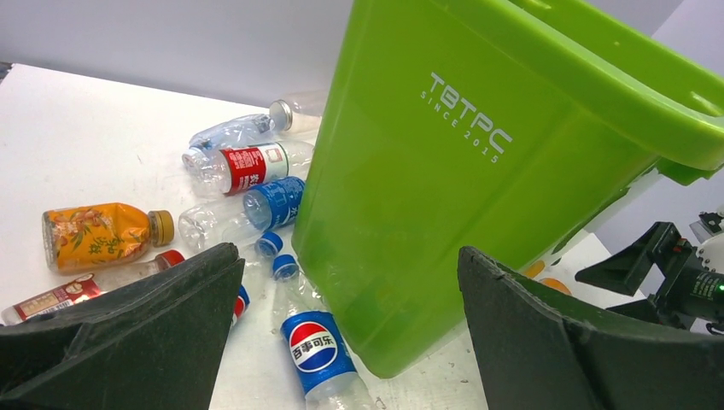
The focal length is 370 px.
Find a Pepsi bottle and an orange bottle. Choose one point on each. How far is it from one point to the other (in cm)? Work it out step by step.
Pepsi bottle: pixel (333, 384), depth ≈ 35.6 cm
Orange bottle: pixel (104, 234), depth ≈ 37.8 cm
Gap in the image plane ≈ 27.8 cm
Depth gap = 37.8 - 35.6 = 2.2 cm
Distance = √(gap in the image plane² + depth gap²) = √(27.8² + 2.2²) = 27.9 cm
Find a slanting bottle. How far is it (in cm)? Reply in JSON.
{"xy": [104, 281], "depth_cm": 34.8}
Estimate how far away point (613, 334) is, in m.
0.06
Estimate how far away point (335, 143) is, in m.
0.36
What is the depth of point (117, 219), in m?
0.39
